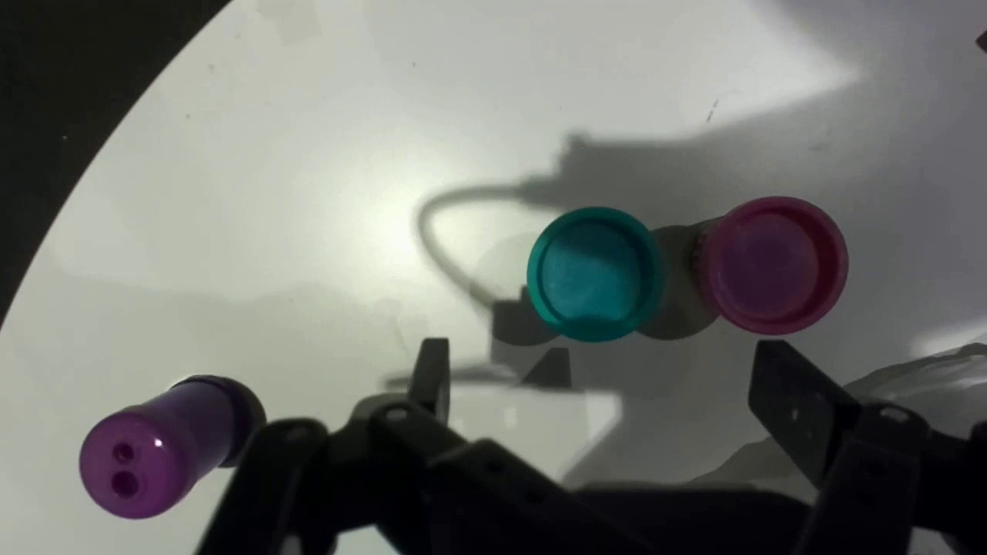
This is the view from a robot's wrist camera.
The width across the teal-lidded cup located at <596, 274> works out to 5.1 cm.
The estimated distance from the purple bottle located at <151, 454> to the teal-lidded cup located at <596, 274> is 19.1 cm.
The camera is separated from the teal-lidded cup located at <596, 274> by 21.5 cm.
